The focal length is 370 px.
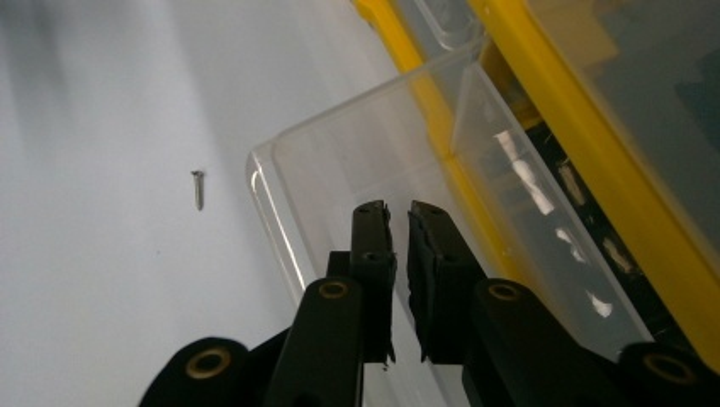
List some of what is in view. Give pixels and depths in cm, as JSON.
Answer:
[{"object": "screw", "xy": [197, 189], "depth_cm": 22.7}]

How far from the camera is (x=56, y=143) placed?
0.26 metres

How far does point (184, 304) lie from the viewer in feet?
0.69

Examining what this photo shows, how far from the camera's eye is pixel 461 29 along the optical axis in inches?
4.61

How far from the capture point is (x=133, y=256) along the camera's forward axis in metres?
0.22

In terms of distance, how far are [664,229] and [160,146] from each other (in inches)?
10.21

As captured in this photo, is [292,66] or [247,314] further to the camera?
[292,66]

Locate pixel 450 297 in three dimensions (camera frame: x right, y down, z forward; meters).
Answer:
(0.018, 0.018, 0.071)

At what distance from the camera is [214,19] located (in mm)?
264

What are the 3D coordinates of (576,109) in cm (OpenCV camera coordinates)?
(5.3, -2.3, 8.9)

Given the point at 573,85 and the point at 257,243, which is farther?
the point at 257,243

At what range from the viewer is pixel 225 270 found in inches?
8.40

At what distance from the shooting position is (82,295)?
22.2 cm

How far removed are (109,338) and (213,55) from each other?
0.19m

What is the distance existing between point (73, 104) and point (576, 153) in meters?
0.32

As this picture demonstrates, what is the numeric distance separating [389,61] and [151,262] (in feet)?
0.63

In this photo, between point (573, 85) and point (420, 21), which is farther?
point (420, 21)

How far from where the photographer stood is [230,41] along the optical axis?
0.26 metres
